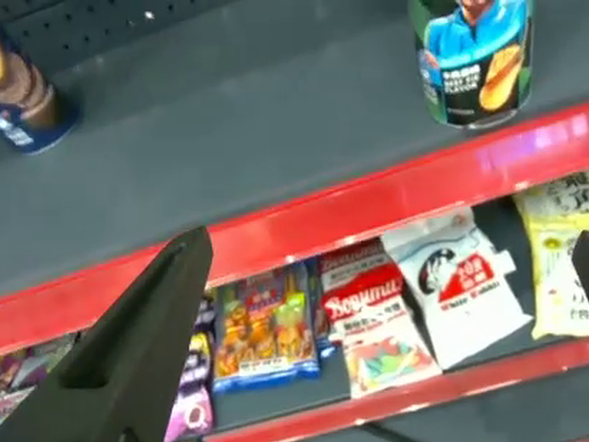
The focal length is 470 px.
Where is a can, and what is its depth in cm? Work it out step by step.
Position in the image: (473, 33)
Edge pixels: (419, 63), (529, 63)
Apparent size = 529 − 419 = 110 px
True size ≈ 6.0 cm
Distance from the camera = focal length × true size ÷ apparent size = 470 × 6.0 ÷ 110 = 25.6 cm
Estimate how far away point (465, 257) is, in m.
0.66
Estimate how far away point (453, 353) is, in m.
0.63
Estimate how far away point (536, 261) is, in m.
0.66
